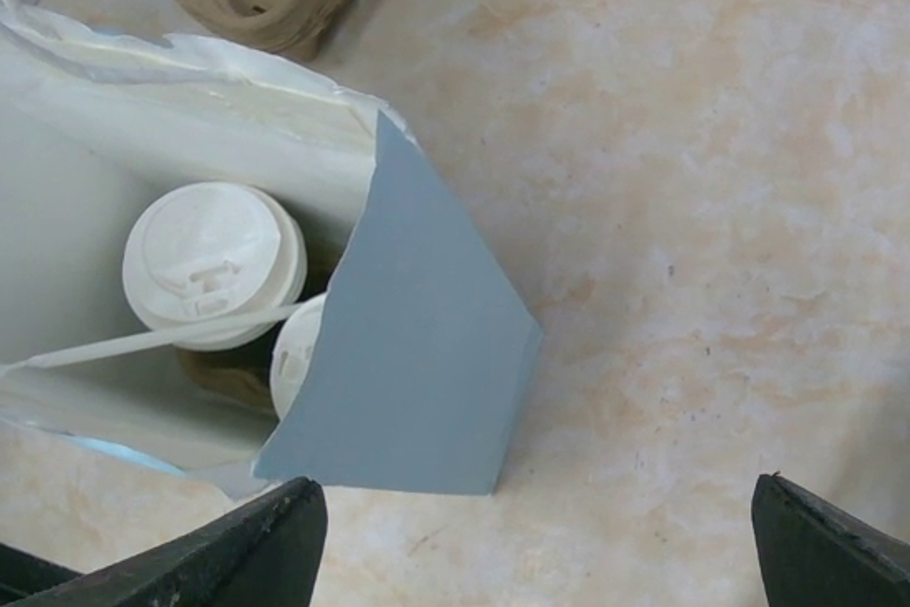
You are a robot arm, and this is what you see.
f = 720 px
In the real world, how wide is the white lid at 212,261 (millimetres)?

~88 millimetres

